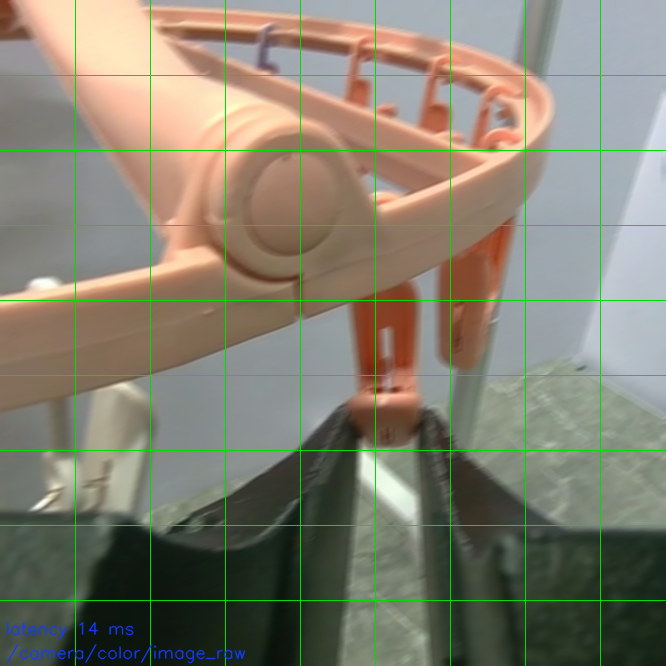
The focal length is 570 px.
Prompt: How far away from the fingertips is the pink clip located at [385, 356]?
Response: ~1.8 centimeters

